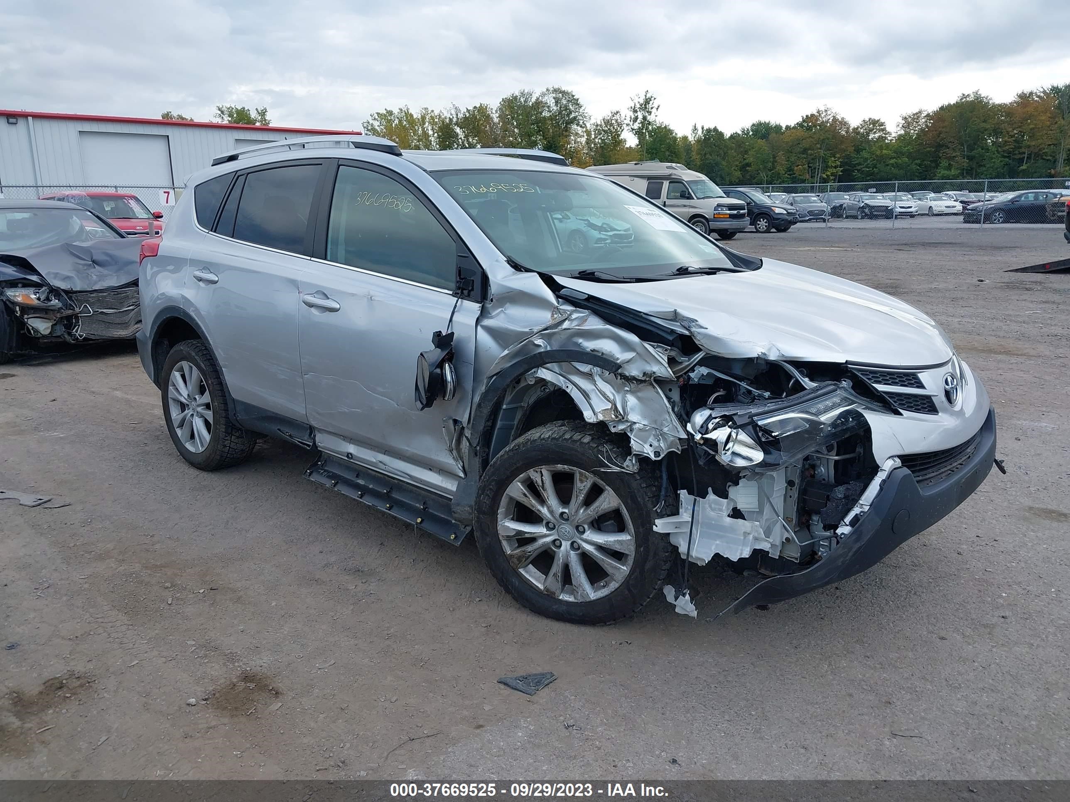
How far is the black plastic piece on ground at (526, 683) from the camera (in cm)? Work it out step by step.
Edge pixels: (498, 682), (556, 676)
Real span ≈ 21.1 cm
Span in pixels = √((556 - 498)² + (682 - 676)²) = 58 px
Focal length ≈ 860 px
Depth = focal length × real span / span in pixels = 860 × 21.1 / 58 = 312.9 cm
